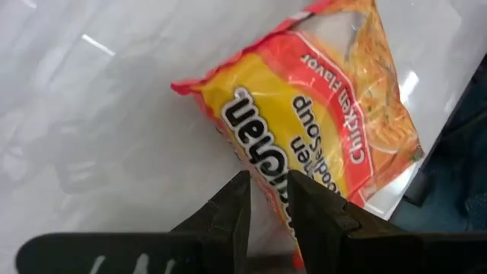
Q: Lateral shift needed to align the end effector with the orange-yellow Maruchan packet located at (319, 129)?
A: My estimate is 2.6 cm to the right.
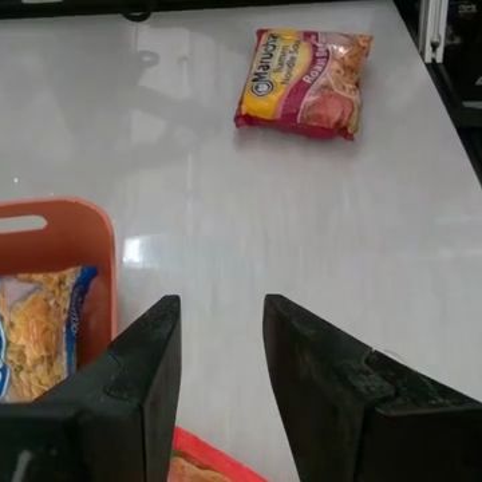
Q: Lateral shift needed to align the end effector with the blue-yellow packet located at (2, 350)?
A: My estimate is 11.1 cm to the left.
